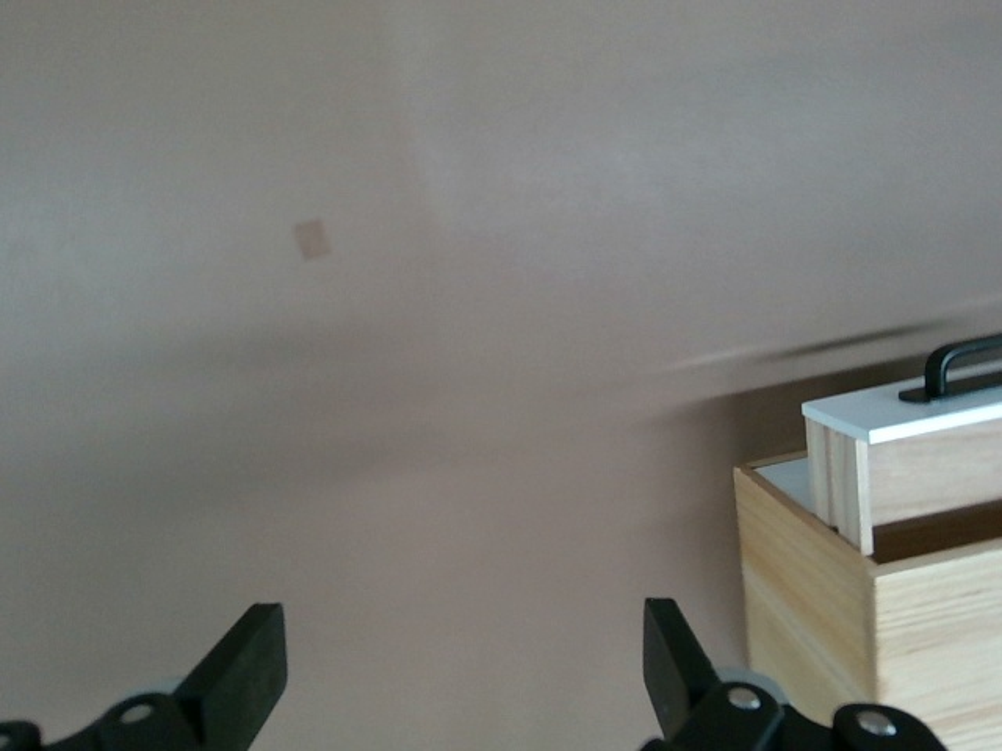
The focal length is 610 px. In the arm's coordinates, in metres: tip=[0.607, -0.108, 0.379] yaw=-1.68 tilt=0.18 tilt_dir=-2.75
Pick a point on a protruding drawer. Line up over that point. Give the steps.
Protruding drawer: at (908, 454)
Spot straight below the gripper: (456, 347)
Offset right in the picture ≈ 0.329 m
Offset up in the picture ≈ -0.065 m
Picture right, in the arm's axes = (cos(yaw), sin(yaw)) = (cos(-1.68), sin(-1.68)) = (-0.109, -0.994)
Picture up, in the arm's axes = (-sin(yaw), cos(yaw)) = (0.994, -0.109)
Move = offset right × picture right + offset up × picture up = 0.329 × (-0.109, -0.994) + (-0.065) × (0.994, -0.109) = (-0.100, -0.320) m
New position = tip + move = (0.607, -0.108) + (-0.100, -0.320) = (0.507, -0.428) m
Distance to move = √((-0.100)² + (-0.320)²) = 0.335 m
Already lined up (within 0.02 m)? 0.335 ≥ 0.02, so no
